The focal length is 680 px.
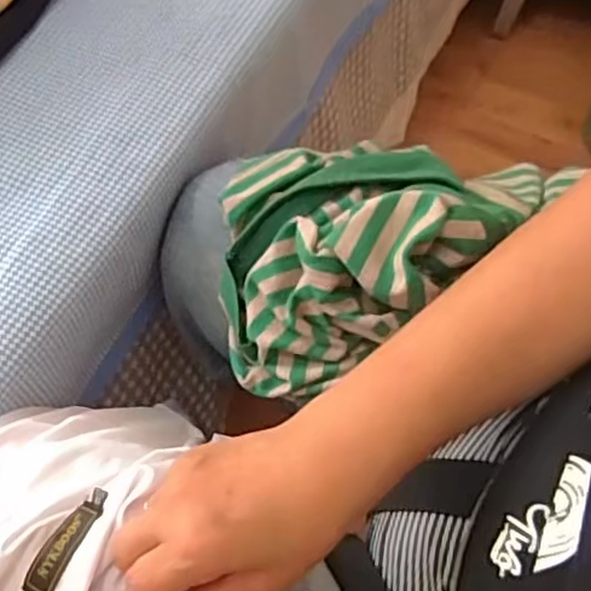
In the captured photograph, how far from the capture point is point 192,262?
1.701ft

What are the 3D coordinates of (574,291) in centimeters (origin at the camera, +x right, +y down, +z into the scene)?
(12.4, 0.2, 35.4)

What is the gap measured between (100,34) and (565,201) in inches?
15.43

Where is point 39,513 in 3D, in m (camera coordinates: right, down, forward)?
(-0.138, 0.118, 0.340)

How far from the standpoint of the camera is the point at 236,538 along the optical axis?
288 mm

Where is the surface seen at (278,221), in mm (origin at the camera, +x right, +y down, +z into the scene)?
(-16, -47, 477)

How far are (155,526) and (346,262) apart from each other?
186 mm

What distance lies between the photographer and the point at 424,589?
14.26 inches

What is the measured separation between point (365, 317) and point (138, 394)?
266 mm

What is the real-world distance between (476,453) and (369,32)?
56.9 cm

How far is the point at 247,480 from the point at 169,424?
21.9 cm

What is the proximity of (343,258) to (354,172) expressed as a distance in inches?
3.94

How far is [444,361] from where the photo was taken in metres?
0.34

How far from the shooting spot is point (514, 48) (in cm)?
133.3

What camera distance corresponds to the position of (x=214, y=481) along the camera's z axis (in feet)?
1.00

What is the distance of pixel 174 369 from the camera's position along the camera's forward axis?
642 millimetres

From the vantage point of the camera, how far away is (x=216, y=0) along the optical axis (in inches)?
23.88

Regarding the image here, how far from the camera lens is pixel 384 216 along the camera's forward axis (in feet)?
1.36
